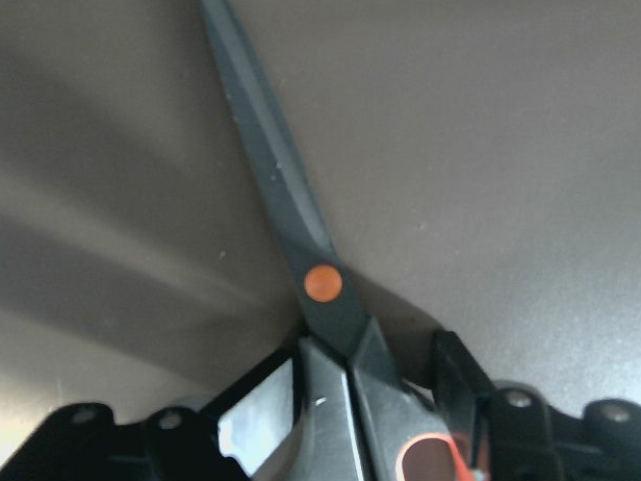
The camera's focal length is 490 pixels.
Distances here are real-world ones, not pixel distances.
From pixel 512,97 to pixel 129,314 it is 0.120m.
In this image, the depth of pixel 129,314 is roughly 0.128m.
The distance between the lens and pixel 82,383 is 0.130m.
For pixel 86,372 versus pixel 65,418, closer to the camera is pixel 65,418.
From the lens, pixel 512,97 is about 0.135m away.
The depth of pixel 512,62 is 0.133m.
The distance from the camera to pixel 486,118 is 0.135m.
